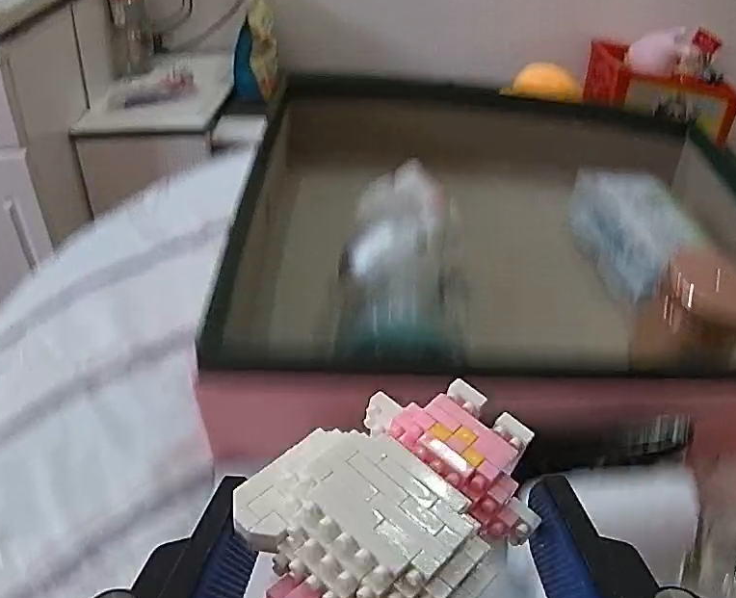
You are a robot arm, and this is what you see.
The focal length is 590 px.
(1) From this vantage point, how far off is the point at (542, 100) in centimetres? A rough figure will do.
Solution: That's 36 centimetres.
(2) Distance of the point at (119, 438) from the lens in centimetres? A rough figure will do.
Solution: The camera is 21 centimetres from the point at (119, 438).
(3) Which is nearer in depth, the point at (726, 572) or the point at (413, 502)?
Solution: Closer: the point at (413, 502)
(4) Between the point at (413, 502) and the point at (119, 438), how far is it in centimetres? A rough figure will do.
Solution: Looks like 16 centimetres.
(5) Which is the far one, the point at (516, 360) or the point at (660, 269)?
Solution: It would be the point at (660, 269).
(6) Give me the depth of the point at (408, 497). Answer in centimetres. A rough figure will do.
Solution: Approximately 9 centimetres.
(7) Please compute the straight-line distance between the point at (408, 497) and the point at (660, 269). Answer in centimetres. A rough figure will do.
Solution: Straight line: 22 centimetres.
